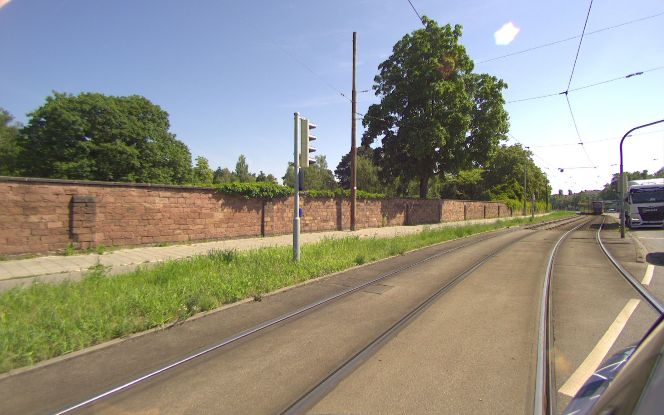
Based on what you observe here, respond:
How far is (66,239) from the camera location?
378 inches

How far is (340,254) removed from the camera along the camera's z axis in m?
9.41

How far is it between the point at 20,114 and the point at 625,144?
194ft

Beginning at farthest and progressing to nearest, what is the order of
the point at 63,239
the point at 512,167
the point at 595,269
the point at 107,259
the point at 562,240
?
the point at 512,167 > the point at 562,240 > the point at 63,239 > the point at 107,259 > the point at 595,269

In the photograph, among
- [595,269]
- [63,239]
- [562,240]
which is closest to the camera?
[595,269]

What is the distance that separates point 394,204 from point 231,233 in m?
13.3

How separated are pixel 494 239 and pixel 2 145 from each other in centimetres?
7425

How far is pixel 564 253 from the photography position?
10824 millimetres

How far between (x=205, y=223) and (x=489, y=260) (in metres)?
9.78

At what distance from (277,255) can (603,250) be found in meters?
11.0

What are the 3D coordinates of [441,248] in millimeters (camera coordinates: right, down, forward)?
(4122, 1558, 12384)

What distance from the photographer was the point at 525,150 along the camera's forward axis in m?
77.9

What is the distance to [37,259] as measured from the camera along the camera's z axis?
28.9 feet

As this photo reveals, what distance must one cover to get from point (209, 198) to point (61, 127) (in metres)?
41.2

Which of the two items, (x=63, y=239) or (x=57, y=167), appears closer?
(x=63, y=239)

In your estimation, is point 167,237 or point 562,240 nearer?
point 167,237

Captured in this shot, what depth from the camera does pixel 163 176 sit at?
1851 inches

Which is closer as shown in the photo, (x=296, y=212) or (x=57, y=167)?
(x=296, y=212)

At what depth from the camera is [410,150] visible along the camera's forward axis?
2641 cm

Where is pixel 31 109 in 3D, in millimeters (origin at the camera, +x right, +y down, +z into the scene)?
(-37621, -11468, 43716)

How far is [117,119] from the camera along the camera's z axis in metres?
43.6

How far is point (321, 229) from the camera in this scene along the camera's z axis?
710 inches

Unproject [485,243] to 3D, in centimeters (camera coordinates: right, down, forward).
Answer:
(644, 157, 1400)
